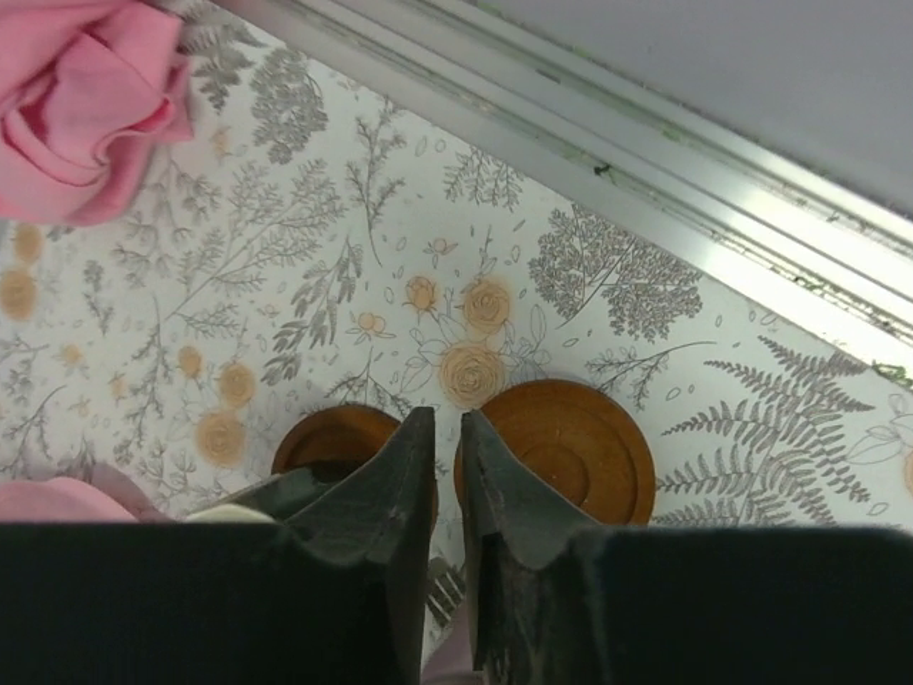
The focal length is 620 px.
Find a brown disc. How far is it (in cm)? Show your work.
Pixel: (562, 427)
Edge pixels: (516, 387), (653, 504)
Span in the image = √((653 − 516)² + (504 − 387)²) = 180 px
Real span ≈ 9.4 cm
Depth = focal length × real span ÷ span in the image = 620 × 9.4 ÷ 180 = 32.4 cm
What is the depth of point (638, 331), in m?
0.323
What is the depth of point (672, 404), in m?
0.321
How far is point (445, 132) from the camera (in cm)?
34.3
